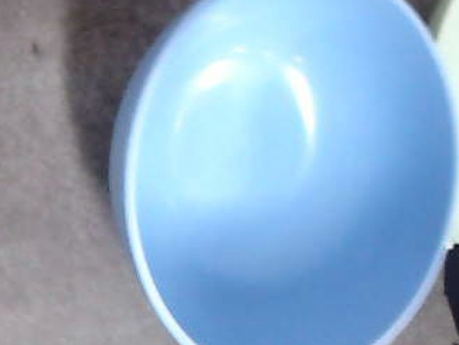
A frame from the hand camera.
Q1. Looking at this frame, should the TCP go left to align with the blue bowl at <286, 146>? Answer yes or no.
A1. no

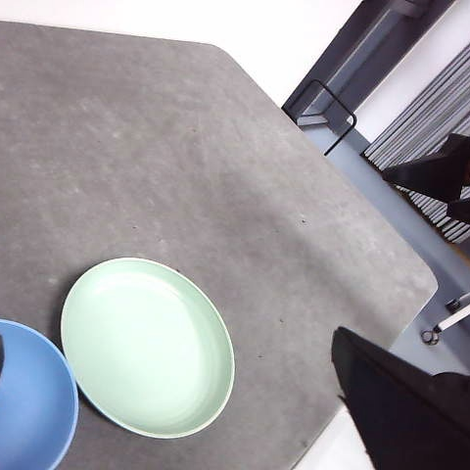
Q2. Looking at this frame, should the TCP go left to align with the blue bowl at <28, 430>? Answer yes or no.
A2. yes

